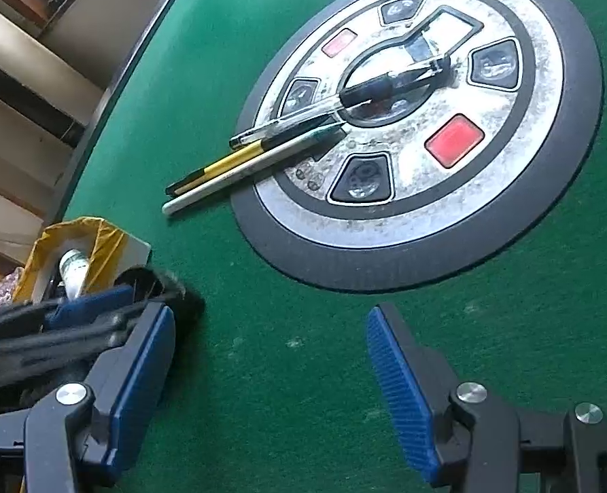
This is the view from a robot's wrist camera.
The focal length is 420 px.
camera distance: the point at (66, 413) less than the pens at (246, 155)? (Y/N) Y
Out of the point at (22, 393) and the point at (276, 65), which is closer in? the point at (22, 393)
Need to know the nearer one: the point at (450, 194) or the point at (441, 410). the point at (441, 410)
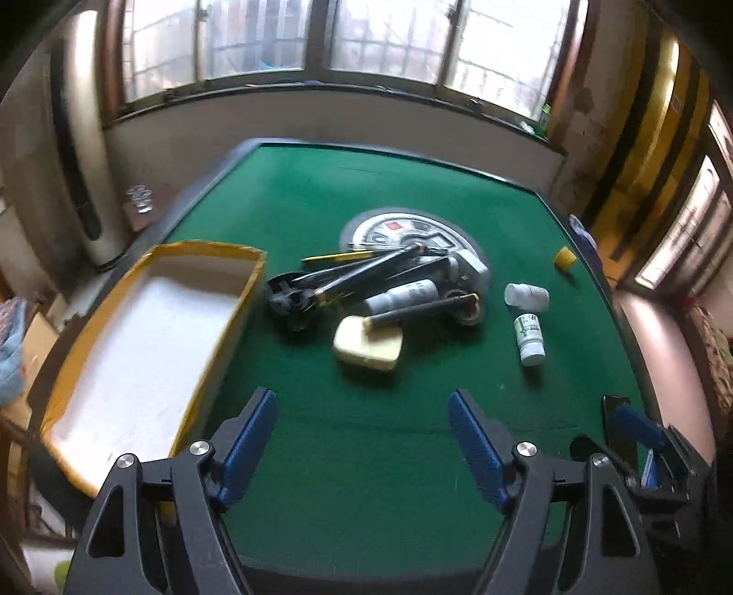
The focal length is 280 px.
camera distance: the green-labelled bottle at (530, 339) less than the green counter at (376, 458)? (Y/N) N
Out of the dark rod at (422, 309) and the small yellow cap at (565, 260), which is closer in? the dark rod
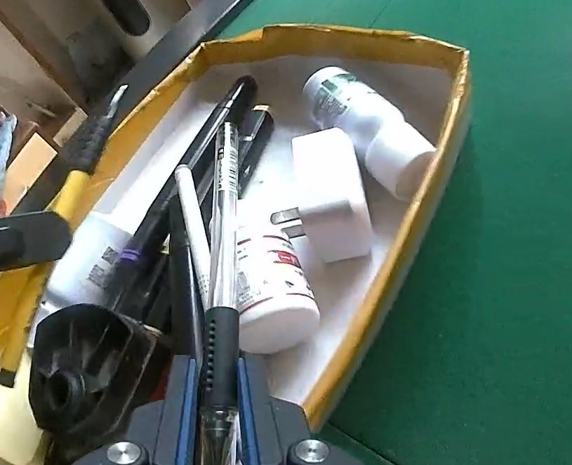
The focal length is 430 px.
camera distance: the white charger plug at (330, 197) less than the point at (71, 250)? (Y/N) Y
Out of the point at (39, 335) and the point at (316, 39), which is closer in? the point at (39, 335)
